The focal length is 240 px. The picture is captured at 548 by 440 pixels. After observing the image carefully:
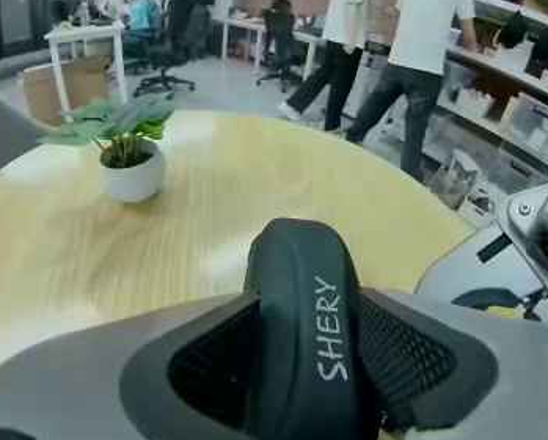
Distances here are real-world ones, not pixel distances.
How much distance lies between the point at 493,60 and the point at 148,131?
2045 mm

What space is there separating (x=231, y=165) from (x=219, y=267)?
135mm

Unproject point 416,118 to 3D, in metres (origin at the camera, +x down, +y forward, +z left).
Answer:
(-0.643, 1.280, -0.934)

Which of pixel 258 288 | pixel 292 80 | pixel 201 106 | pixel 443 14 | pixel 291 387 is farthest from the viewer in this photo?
pixel 292 80

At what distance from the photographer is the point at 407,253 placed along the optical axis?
20.5 cm

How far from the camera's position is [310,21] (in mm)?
2622

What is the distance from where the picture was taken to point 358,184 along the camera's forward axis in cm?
27.4

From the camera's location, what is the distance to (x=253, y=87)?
2877 mm

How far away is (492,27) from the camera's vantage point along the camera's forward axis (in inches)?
43.40

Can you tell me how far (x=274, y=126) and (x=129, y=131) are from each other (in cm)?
23.6

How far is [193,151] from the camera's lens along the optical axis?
28.9 cm

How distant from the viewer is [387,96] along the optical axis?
1414 mm

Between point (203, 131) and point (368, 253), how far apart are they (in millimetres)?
275

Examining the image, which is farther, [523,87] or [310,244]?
[523,87]

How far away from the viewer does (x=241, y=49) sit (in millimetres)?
4359

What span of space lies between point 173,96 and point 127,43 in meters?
0.940

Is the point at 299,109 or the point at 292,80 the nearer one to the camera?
the point at 299,109

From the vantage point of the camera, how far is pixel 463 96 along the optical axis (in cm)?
127.0

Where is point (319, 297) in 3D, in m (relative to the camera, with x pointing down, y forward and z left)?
(0.038, 0.113, -0.021)

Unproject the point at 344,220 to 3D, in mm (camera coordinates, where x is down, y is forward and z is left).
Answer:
(2, 231, -70)

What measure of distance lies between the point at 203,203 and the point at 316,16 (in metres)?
3.471

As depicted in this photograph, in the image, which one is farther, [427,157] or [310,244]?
[427,157]

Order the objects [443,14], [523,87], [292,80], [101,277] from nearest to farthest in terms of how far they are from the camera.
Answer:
[101,277] < [443,14] < [523,87] < [292,80]
